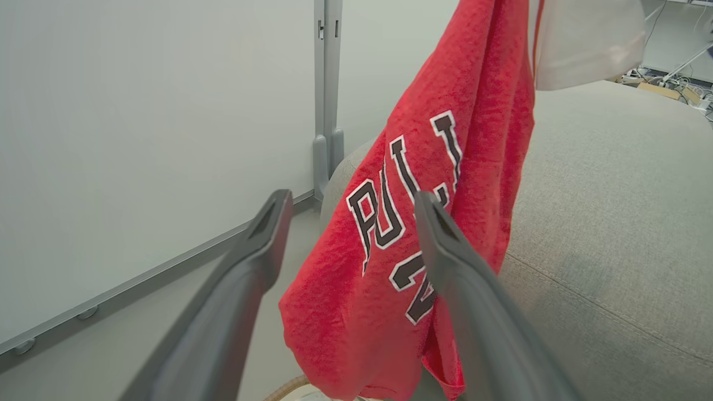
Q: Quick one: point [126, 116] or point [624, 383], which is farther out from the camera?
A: point [126, 116]
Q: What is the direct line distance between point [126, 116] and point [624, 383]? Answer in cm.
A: 69.2 cm
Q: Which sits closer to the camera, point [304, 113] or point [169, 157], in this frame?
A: point [169, 157]
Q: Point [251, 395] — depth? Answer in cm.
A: 49.3 cm
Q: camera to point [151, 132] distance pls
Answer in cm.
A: 47.2 cm
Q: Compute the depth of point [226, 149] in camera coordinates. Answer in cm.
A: 59.3 cm
